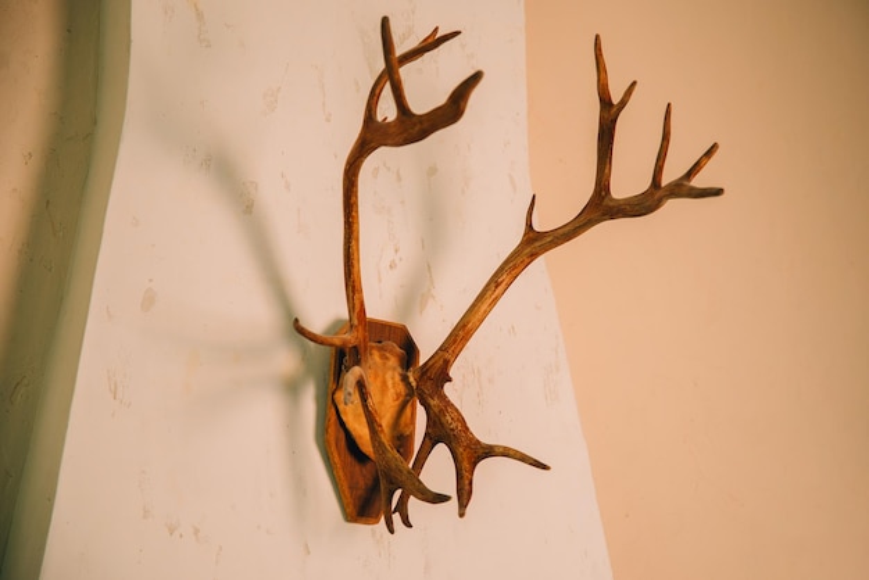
Please estimate how far the surface at (329, 376) lies from the surface at (95, 466). [meters] A rough figure will do. Number only.
Answer:
0.4
Tell me the distance from the viewpoint to the mounted antler @ (482, 305). [meters] A rough figure will do. Number only.
Answer:
1.9
What distance separates the surface at (20, 289) from the camera, in meters? A rough figure will do. Number only.
Answer:
1.8
I'd like the distance from the camera to the surface at (95, 466). [meters] A rough figure will do. Number only.
Answer:
1.6
what is distance of the surface at (60, 319) to the camera
[meters] A rough figure will do. Number only.
Answer:
1.8
Estimate depth: the surface at (329, 376). [meters] A rough figure will do. Number only.
Answer:
1.9
Straight-line distance, the surface at (60, 319) to the mounted antler @ (482, 305), in meters? A rough figure will do. Number only.
Answer:
0.6
